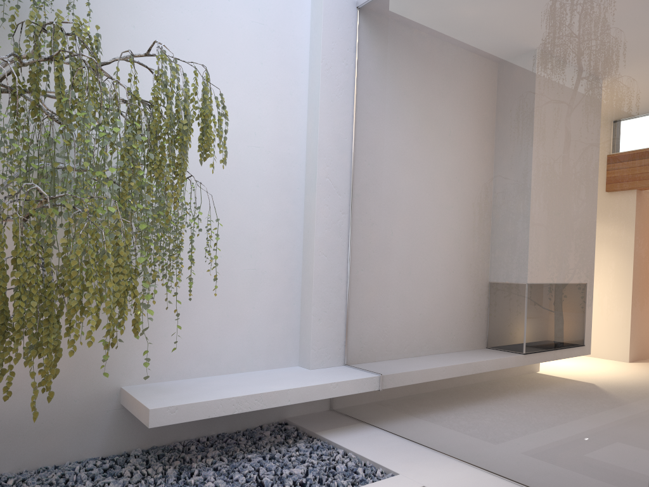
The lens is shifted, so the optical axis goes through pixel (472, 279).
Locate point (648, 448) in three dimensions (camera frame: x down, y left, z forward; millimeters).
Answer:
(740, -780, 2343)

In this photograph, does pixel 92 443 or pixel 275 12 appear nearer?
pixel 92 443

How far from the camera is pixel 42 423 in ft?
9.98

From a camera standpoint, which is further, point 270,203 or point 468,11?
point 270,203

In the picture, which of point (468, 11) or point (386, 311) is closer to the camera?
point (468, 11)

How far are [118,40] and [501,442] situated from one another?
3.33 m

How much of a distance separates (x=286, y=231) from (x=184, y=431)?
5.01 feet

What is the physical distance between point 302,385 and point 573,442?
1816mm

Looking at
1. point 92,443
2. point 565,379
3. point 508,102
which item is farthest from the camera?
point 92,443

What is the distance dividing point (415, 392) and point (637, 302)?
172 cm

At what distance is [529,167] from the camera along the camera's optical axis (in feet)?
9.39

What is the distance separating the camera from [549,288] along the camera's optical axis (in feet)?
9.03

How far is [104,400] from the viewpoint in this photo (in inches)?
128

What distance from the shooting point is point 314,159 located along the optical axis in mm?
3986

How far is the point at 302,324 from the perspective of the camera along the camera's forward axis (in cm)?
408

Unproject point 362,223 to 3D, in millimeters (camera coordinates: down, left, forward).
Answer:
(-424, 853, 4030)

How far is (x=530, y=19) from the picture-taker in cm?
287

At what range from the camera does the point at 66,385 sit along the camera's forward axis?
3.11 metres

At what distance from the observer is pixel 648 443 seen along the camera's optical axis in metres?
2.35

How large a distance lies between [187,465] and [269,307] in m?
1.21

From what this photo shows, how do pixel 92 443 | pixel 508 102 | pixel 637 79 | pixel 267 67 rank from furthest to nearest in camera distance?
pixel 267 67 > pixel 92 443 > pixel 508 102 > pixel 637 79

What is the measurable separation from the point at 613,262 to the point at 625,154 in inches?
19.7

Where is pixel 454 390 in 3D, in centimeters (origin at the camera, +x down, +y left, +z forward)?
(68, 11, 326)
